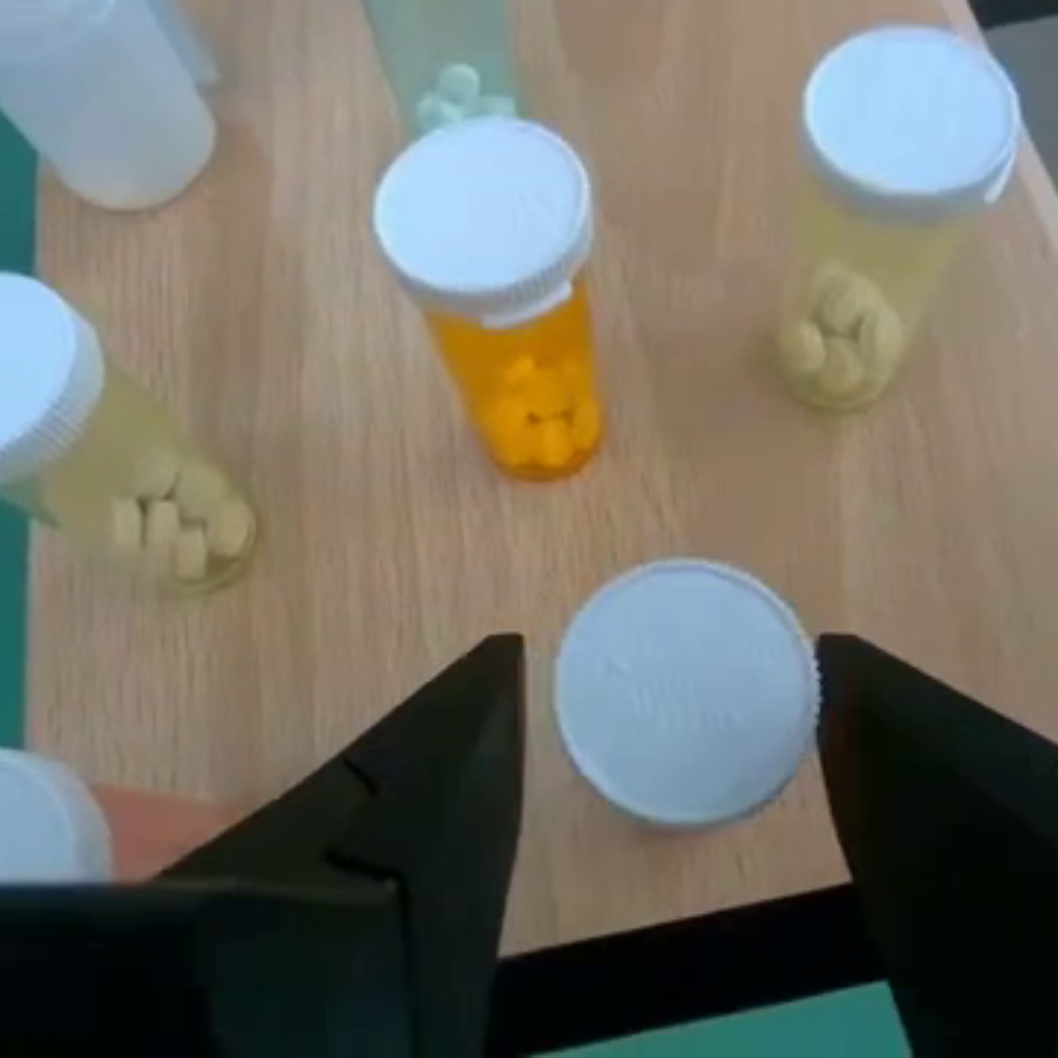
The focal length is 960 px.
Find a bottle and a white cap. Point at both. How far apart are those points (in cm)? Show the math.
Bottle: pixel (10, 415), depth ≈ 11.0 cm
White cap: pixel (683, 659), depth ≈ 9.8 cm
Gap across the image ≈ 8.1 cm
Depth gap = 11.0 − 9.8 = 1.2 cm
Straight-line distance = √(gap across the image² + depth gap²) = √(8.1² + 1.2²) = 8.2 cm
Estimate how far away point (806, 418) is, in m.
0.17
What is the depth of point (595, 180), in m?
0.20
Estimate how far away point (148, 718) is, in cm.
16.1
